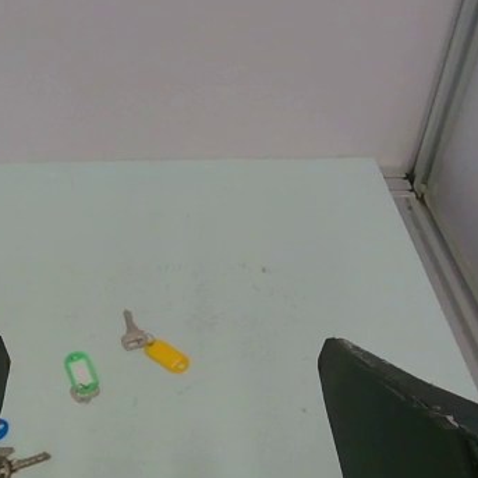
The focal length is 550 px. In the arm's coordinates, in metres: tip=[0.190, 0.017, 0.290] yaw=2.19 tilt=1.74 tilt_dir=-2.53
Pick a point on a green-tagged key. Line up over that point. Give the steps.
Green-tagged key: at (78, 364)
Going straight down, the gripper lands: below the image
Gap right in the image ≈ -0.100 m
Gap up in the image ≈ 0.231 m
Image right, in the arm's axes = (cos(yaw), sin(yaw)) = (cos(2.19), sin(2.19)) = (-0.580, 0.814)
Image up, in the arm's axes = (-sin(yaw), cos(yaw)) = (-0.814, -0.580)
Move = gap right × image right + gap up × image up = -0.100 × (-0.580, 0.814) + 0.231 × (-0.814, -0.580) = (-0.130, -0.215) m
New position = tip + move = (0.190, 0.017) + (-0.130, -0.215) = (0.060, -0.198) m
Length of the move = √((-0.130)² + (-0.215)²) = 0.251 m
Lined up already (within 0.02 m)? 0.251 ≥ 0.02, so no
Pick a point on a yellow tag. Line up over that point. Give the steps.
Yellow tag: at (158, 350)
Going straight down, the gripper lands: below the image
Gap right in the image ≈ -0.026 m
Gap up in the image ≈ 0.246 m
Image right, in the arm's axes = (cos(yaw), sin(yaw)) = (cos(2.19), sin(2.19)) = (-0.580, 0.814)
Image up, in the arm's axes = (-sin(yaw), cos(yaw)) = (-0.814, -0.580)
Move = gap right × image right + gap up × image up = -0.026 × (-0.580, 0.814) + 0.246 × (-0.814, -0.580) = (-0.185, -0.164) m
New position = tip + move = (0.190, 0.017) + (-0.185, -0.164) = (0.005, -0.147) m
Length of the move = √((-0.185)² + (-0.164)²) = 0.247 m
Lined up already (within 0.02 m)? 0.247 ≥ 0.02, so no
